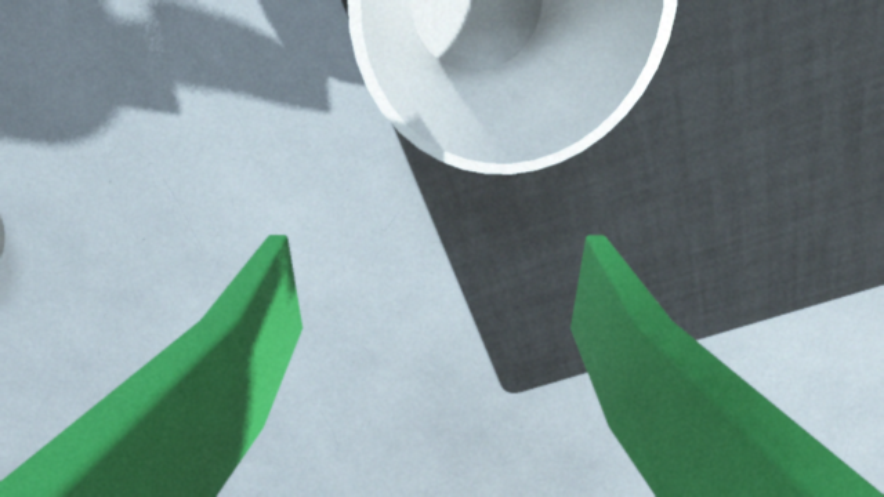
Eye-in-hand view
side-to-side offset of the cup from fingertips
right: 28 millimeters
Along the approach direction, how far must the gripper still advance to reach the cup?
121 millimeters
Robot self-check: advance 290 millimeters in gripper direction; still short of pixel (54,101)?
nope
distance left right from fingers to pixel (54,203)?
left: 181 millimeters
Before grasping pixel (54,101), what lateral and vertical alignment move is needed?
left: 163 millimeters, up: 10 millimeters
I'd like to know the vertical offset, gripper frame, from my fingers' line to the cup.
up: 22 millimeters
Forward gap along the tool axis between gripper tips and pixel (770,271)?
145 millimeters
